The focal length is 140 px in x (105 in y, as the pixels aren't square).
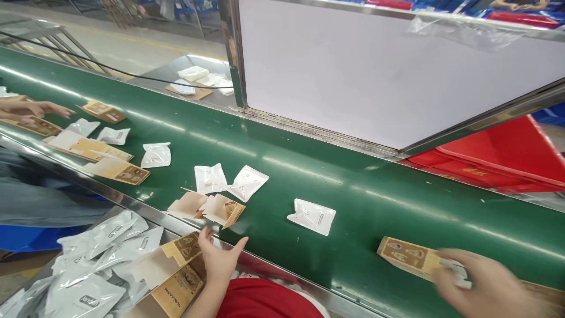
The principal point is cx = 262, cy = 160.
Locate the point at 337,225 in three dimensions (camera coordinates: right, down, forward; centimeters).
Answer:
(24.3, 27.9, 45.2)

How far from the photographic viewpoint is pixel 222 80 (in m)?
0.893

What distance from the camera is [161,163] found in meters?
0.555

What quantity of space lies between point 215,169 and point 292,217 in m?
0.346

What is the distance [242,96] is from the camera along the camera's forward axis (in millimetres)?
620

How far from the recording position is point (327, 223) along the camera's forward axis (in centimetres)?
44.9

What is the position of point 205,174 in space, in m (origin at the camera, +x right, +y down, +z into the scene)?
(-0.210, 0.064, 0.511)

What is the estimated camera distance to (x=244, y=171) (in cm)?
49.9

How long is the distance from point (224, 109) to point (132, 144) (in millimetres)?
475

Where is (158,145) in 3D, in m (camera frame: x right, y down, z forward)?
(-0.424, -0.083, 0.568)

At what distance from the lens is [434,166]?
61.5cm

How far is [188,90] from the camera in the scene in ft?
2.544

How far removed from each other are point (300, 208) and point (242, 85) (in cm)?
65.4

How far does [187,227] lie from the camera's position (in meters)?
0.434

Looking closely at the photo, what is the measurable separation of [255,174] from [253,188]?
6.2 centimetres

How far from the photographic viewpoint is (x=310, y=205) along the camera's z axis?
45.3 centimetres
